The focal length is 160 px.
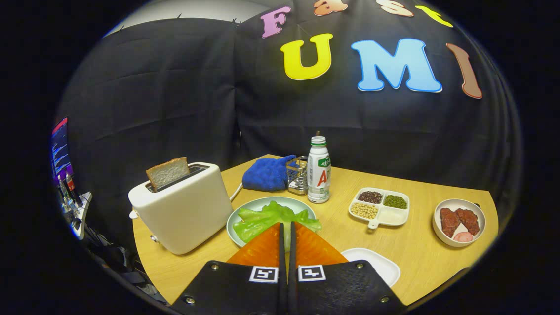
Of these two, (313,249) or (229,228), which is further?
(229,228)

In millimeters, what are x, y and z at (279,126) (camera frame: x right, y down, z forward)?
(-5, -184, 813)

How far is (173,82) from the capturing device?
2.302ft

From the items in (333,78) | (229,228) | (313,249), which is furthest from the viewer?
(333,78)

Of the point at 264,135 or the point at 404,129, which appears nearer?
the point at 404,129

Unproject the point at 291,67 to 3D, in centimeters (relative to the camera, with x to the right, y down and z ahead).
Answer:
(4.6, -48.9, 65.7)

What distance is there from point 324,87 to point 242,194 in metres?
0.561

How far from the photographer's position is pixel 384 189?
38.3 centimetres

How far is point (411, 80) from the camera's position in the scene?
13.40 inches

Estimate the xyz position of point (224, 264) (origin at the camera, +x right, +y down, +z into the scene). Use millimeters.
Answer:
(-31, 65, 64)

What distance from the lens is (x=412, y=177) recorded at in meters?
0.450

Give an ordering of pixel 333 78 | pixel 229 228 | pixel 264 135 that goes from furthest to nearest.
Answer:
pixel 264 135
pixel 333 78
pixel 229 228

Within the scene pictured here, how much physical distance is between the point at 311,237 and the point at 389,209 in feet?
0.944

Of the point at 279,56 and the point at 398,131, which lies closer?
the point at 398,131

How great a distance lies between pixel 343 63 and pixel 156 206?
2.442 feet

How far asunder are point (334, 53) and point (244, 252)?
2.412 ft

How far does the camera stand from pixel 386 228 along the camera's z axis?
24.8 cm

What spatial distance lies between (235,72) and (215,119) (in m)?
0.399

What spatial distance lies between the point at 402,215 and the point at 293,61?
796 millimetres

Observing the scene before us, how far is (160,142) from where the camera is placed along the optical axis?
0.740 metres

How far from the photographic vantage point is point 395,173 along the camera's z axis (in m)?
0.495

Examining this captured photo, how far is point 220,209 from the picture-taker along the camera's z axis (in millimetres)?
325

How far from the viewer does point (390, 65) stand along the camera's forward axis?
37.0cm
